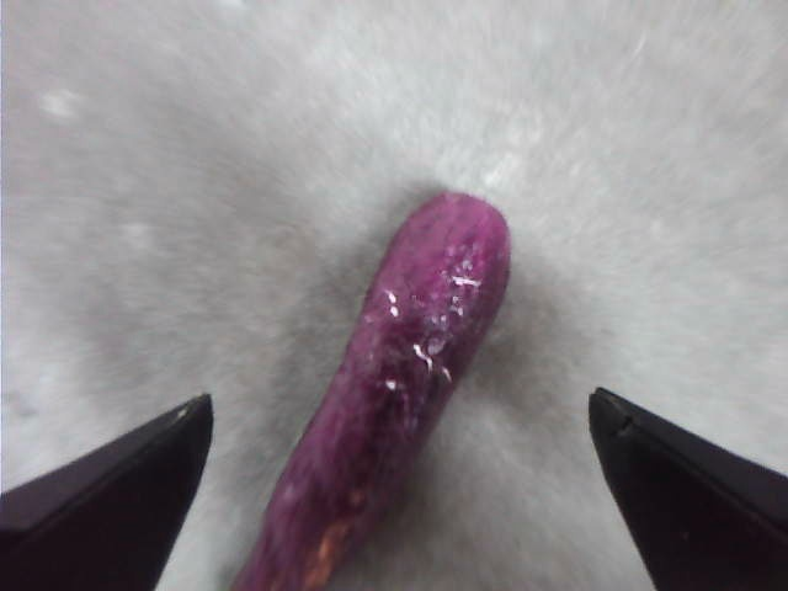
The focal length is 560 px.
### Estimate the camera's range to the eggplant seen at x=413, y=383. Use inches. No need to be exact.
7 in

